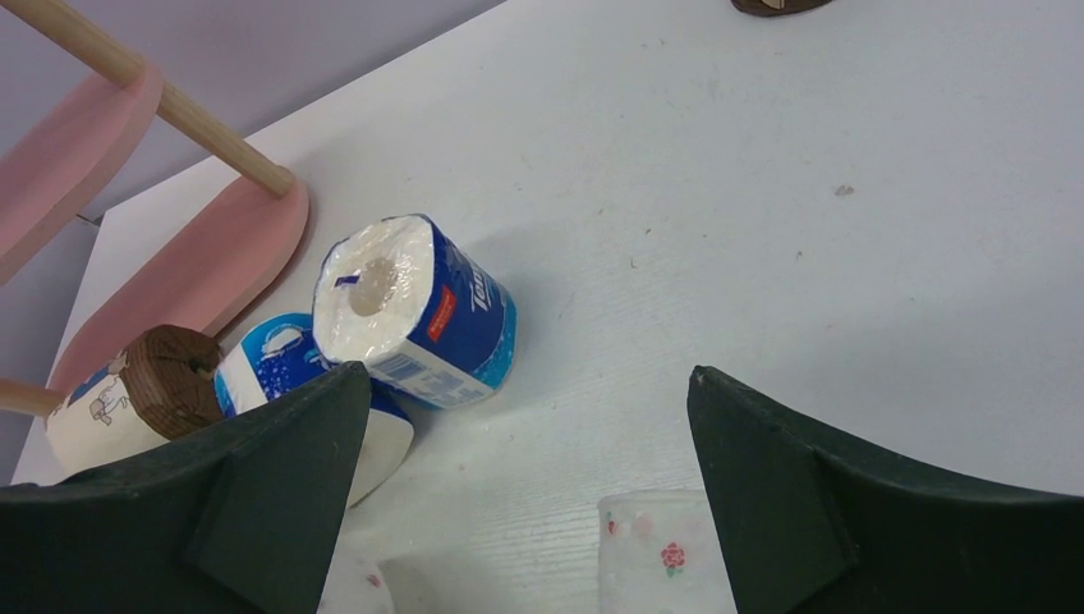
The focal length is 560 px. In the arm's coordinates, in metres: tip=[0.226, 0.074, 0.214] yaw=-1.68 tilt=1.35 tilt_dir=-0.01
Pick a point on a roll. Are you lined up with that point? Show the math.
Roll: pixel (412, 310)
Spot straight below the gripper: (688, 484)
Offset right in the image: about -0.130 m
Offset up in the image: about 0.094 m
Image right, in the arm's axes = (cos(yaw), sin(yaw)) = (cos(-1.68), sin(-1.68)) = (-0.109, -0.994)
Image up, in the arm's axes = (-sin(yaw), cos(yaw)) = (0.994, -0.109)
Move = offset right * image right + offset up * image up = -0.130 * (-0.109, -0.994) + 0.094 * (0.994, -0.109) = (0.108, 0.119) m
Target = tip + move = (0.226, 0.074) + (0.108, 0.119) = (0.334, 0.193) m
Distance to move = sqrt(0.108^2 + 0.119^2) = 0.161 m
Lined up (within 0.02 m)? 0.161 >= 0.02, so no
